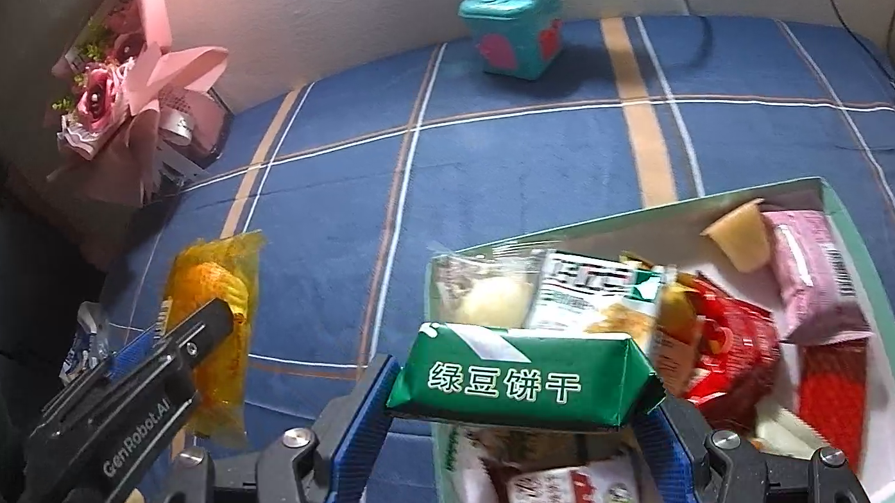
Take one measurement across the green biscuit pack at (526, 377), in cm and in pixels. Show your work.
Actual size ≈ 2.5 cm
Opposite edges: (524, 428), (529, 330)
Size in the image = √((529 - 524)² + (428 - 330)²) = 98 px
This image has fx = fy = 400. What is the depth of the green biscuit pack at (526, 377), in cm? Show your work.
Distance from the camera = focal length · actual size / size in the image = 400 · 2.5 / 98 = 10.2 cm
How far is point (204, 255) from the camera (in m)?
0.160
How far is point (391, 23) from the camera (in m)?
0.410
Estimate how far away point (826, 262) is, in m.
0.178
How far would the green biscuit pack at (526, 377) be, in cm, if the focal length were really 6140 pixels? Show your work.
Distance from the camera = focal length · actual size / size in the image = 6140 · 2.5 / 98 = 156.6 cm
